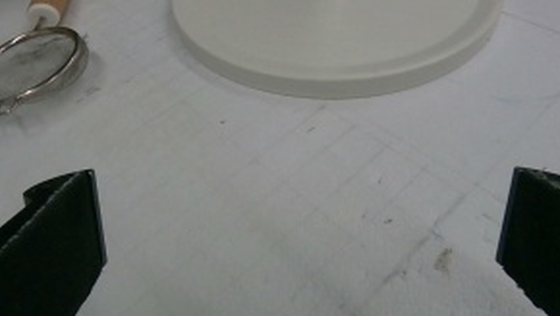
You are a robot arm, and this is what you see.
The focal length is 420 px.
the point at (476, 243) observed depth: 16.4 centimeters
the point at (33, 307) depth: 6.7 centimeters
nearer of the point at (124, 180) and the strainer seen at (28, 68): the point at (124, 180)
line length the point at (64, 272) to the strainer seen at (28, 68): 22.4 centimeters
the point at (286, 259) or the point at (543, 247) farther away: the point at (286, 259)
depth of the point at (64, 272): 7.6 centimeters
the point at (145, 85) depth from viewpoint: 23.4 centimeters
